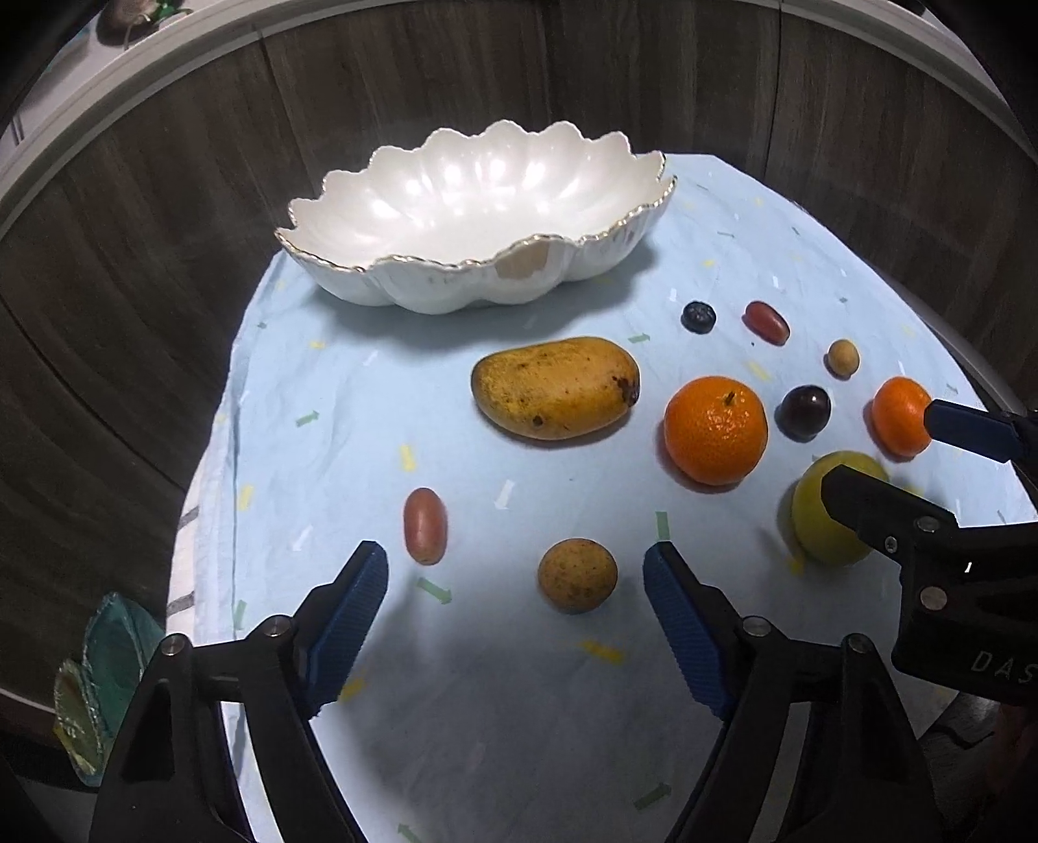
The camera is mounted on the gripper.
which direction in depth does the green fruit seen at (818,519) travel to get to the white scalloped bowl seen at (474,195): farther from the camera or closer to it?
Farther.

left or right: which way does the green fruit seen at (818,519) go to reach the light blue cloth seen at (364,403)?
Left.

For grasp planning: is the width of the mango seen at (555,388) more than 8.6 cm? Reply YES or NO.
NO.

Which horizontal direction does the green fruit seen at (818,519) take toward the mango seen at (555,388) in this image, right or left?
Left.

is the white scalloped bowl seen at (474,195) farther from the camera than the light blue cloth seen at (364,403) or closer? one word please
Farther.

